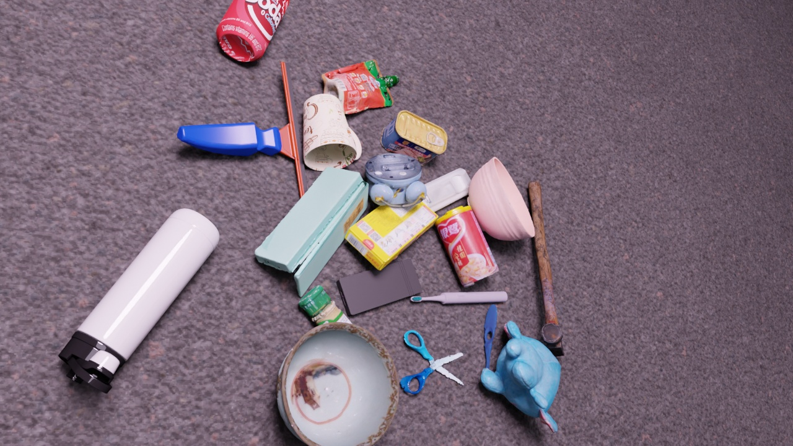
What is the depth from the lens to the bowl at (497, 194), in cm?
98.1
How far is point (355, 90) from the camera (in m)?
0.95
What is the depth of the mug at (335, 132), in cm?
89.2
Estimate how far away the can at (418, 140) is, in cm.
96.5
